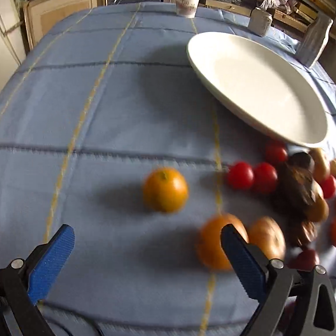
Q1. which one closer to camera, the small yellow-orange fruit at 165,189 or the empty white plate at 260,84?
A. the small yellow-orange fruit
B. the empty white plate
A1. A. the small yellow-orange fruit

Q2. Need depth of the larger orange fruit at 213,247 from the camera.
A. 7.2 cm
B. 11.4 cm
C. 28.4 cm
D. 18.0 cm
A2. B. 11.4 cm

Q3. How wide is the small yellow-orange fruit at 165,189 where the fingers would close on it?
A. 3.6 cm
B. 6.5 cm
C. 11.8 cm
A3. A. 3.6 cm

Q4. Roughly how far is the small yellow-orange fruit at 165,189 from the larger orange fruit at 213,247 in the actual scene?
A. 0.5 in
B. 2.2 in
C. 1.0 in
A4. B. 2.2 in

